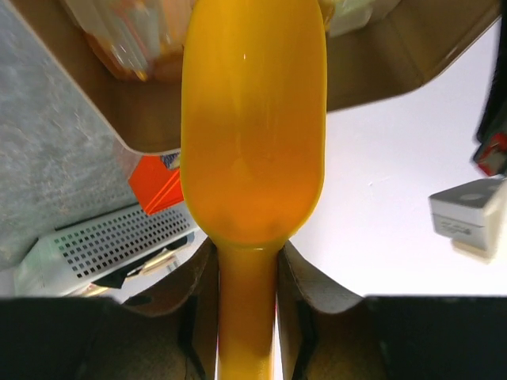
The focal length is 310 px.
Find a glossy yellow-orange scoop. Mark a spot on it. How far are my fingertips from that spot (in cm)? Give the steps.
Where the fingertips would meet: at (248, 234), depth ≈ 14.9 cm
Glossy yellow-orange scoop: at (254, 90), depth ≈ 9.4 cm
Ahead = object depth − fingertip depth = 9.4 − 14.9 = -5.5 cm
Right of the fingertips ≈ 0.3 cm
Down from the fingertips ≈ -5.1 cm
Straight-line distance = √(ahead² + right² + down²) = √((-5.5)² + 0.3² + (-5.1)²) = 7.5 cm
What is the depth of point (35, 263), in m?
0.495
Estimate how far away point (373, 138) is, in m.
0.524
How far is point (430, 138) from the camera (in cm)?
47.9
